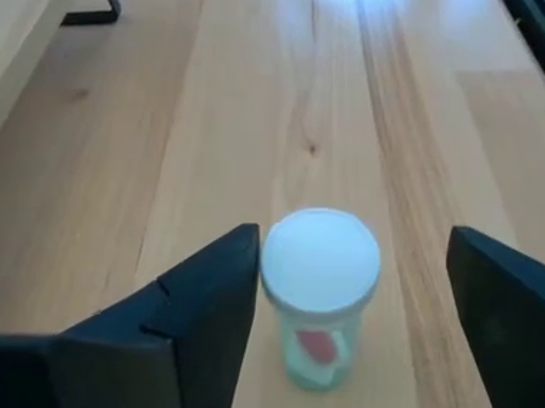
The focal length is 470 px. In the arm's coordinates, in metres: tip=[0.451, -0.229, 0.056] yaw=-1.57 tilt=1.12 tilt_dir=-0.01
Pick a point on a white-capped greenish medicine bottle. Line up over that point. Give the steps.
White-capped greenish medicine bottle: at (322, 255)
Where the gripper would land: (355, 244)
Offset right in the image ≈ -0.008 m
Offset up in the image ≈ -0.006 m
Image right, in the arm's axes = (cos(yaw), sin(yaw)) = (cos(-1.57), sin(-1.57)) = (0.001, -1.000)
Image up, in the arm's axes = (-sin(yaw), cos(yaw)) = (1.000, 0.001)
Move = offset right × image right + offset up × image up = -0.008 × (0.001, -1.000) + (-0.006) × (1.000, 0.001) = (-0.006, 0.008) m
Goal = tip + move = (0.451, -0.229) + (-0.006, 0.008) = (0.445, -0.221) m
Length of the move = √((-0.006)² + 0.008²) = 0.010 m
Lined up already (within 0.02 m)? 0.010 < 0.02, so yes
